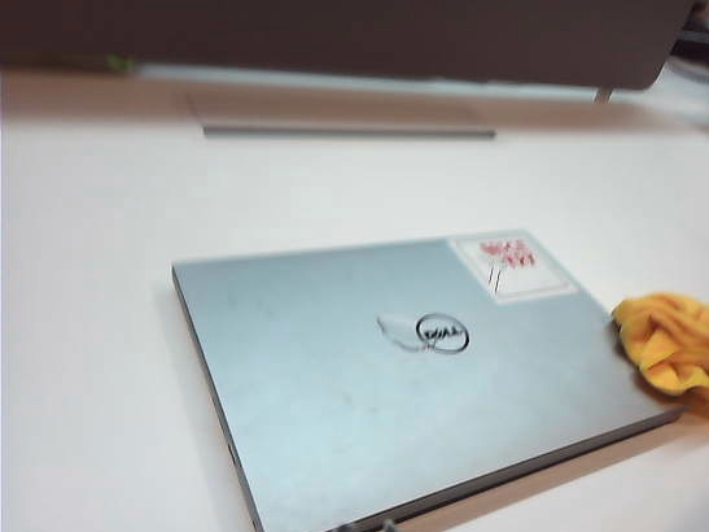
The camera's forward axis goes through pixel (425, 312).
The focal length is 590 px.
[request] In m, what is the displacement from the camera's optical center to the white sticker? Use the axes x right, y down, z forward.
[reply] (0.073, -0.042, 0.515)
[request] Give the dark oval logo's coordinates in the camera frame, in m, with axes x right, y down, z forward.
[reply] (0.012, 0.013, 0.425)
